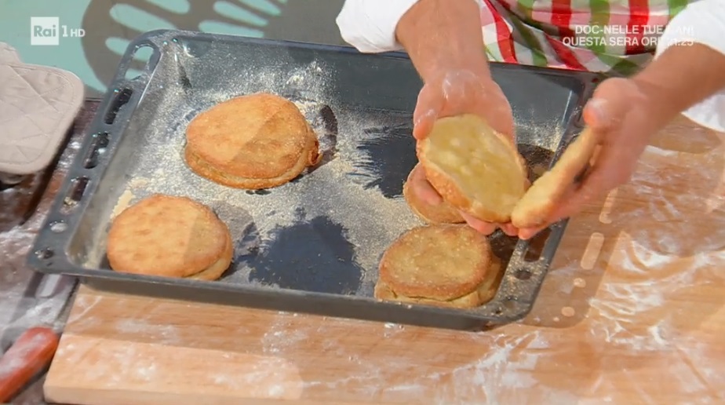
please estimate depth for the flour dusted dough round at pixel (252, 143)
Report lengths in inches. 37.6 inches
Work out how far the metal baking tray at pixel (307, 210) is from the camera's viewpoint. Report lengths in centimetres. 92.7 centimetres
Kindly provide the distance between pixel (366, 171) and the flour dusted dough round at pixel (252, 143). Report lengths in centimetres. 10.5 centimetres
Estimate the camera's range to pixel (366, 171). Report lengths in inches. 37.8 inches
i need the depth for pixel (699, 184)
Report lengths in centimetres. 93.8 centimetres
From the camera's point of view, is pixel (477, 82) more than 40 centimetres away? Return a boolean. True
